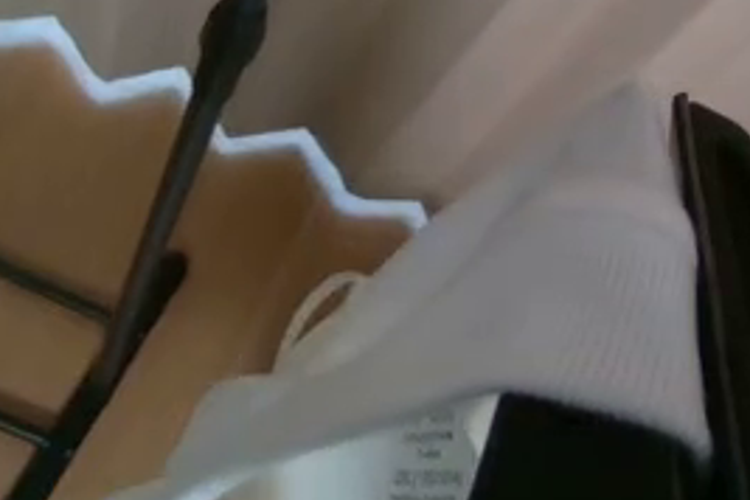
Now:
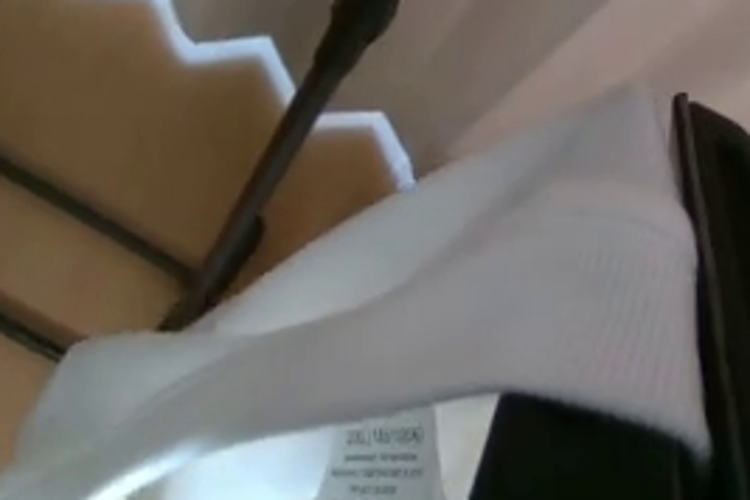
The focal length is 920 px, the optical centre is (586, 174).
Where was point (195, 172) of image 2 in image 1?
[112, 214]
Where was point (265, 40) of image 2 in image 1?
[179, 71]
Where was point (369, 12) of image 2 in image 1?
[237, 37]
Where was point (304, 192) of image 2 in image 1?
[229, 219]
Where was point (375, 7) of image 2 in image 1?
[241, 31]
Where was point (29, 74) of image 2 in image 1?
out of view
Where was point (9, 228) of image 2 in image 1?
out of view
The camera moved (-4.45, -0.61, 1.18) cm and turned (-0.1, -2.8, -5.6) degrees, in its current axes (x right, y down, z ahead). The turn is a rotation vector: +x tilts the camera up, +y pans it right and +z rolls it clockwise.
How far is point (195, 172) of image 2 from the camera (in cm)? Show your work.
In image 1: (112, 214)
Lens distortion: small
With the camera's turn undone = (112, 214) rotated by (0.1, 2.8, 5.6) degrees = (166, 168)
Disparity in x = 166 - 195 = -29 px
Pixels from centre = 166 - 586 = -420 px
Depth = (focal length * move right - pixels from centre * move ahead) / disparity = (920 * (-4.45) - (-420) * 1.18) / (-29) = (-4094 - (-495.6)) / (-29) = -3598.4 / (-29) = 124.1 cm
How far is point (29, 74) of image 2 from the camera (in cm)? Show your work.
In image 1: out of view, so can't triangulate
Depth by eye ≈ 117.2 cm
